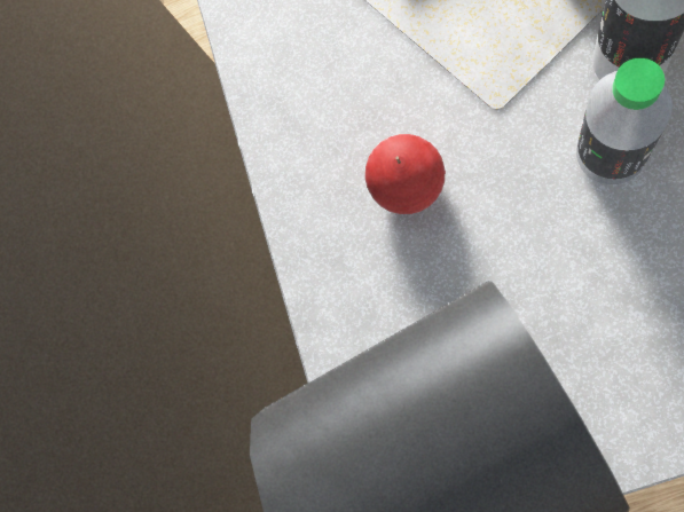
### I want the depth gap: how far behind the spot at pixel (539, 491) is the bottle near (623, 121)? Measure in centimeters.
21.8 centimeters

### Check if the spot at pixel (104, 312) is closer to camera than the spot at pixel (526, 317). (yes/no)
no

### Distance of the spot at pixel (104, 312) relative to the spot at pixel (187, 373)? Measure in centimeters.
17.9 centimeters

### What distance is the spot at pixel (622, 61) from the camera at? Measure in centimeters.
52.4 centimeters

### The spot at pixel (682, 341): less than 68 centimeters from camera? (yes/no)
yes

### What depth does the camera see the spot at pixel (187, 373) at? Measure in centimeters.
90.6 centimeters

